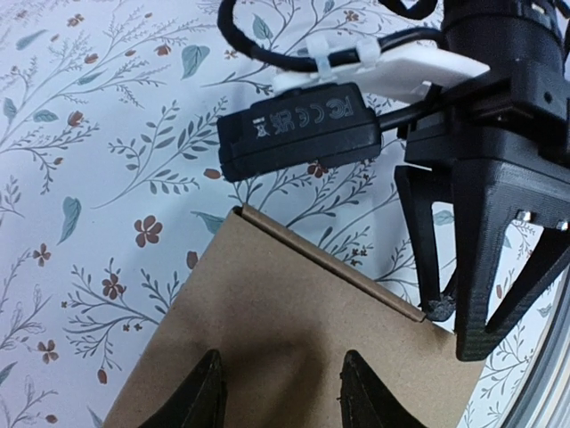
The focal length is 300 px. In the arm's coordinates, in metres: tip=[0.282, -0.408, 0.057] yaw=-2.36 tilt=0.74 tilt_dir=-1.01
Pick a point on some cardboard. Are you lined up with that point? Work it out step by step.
Cardboard: at (265, 299)
Spot straight below the gripper: (279, 362)
Error right in the image ≈ -0.005 m
Error up in the image ≈ 0.023 m
Image right, in the arm's axes = (cos(yaw), sin(yaw)) = (cos(-2.36), sin(-2.36)) = (-0.710, -0.704)
Image up, in the arm's axes = (-sin(yaw), cos(yaw)) = (0.704, -0.710)
Move = error right · image right + error up · image up = -0.005 · (-0.710, -0.704) + 0.023 · (0.704, -0.710) = (0.020, -0.013) m
Target = tip + move = (0.282, -0.408) + (0.020, -0.013) = (0.302, -0.421) m
Length of the move = √(0.020² + (-0.013)²) = 0.024 m
Lined up (within 0.02 m)? 0.024 ≥ 0.02, so no
